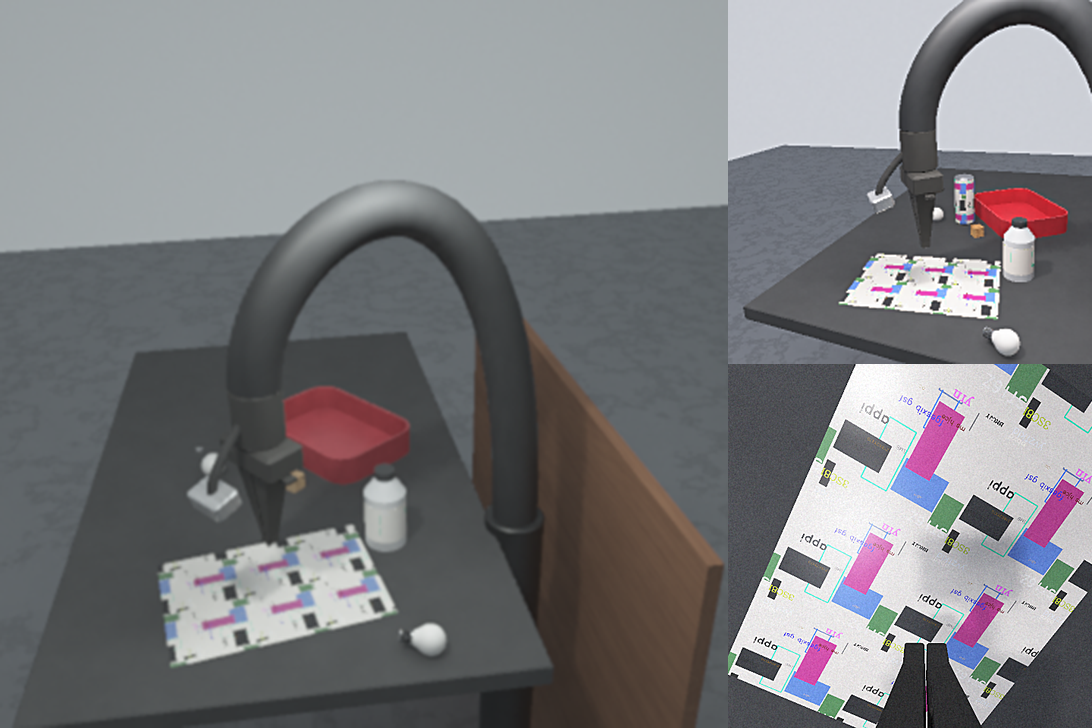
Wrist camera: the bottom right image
Operator: What depth does the camera see pixel [1008, 394] at?
Robot: 16.1 cm
Operator: From where this photo was taken, how far away is pixel [1018, 402]?
Robot: 16.2 cm
Operator: For this image, determine the depth of pixel [877, 498].
Robot: 17.9 cm
Operator: How far is pixel [1018, 402] located from pixel [851, 482]?
Robot: 11.3 cm
Operator: distance pixel [920, 388] and pixel [1043, 500]
Robot: 10.4 cm
Operator: Depth reading at pixel [920, 388]?
Robot: 16.1 cm
Operator: Of pixel [851, 482] and pixel [851, 727], which is a longer way from the camera?
Robot: pixel [851, 727]
